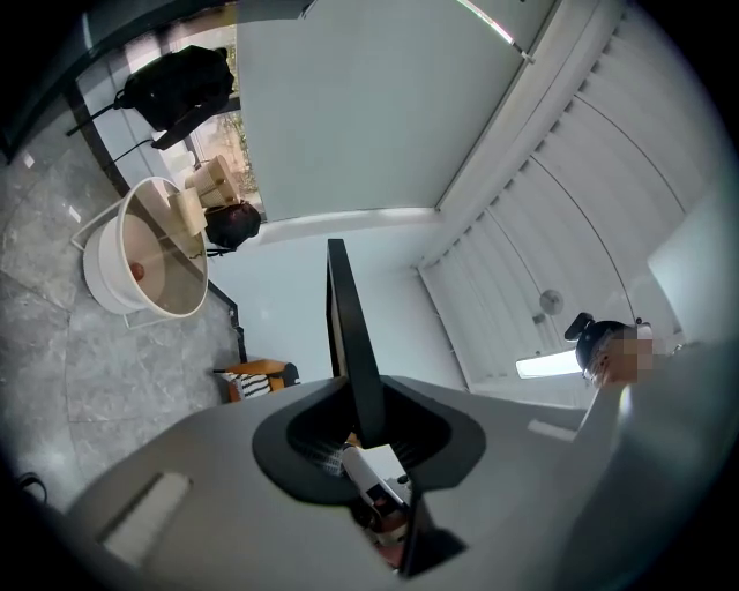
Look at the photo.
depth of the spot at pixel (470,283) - 2.07 m
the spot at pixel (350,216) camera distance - 1.53 m
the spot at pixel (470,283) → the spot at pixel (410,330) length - 1.02 m
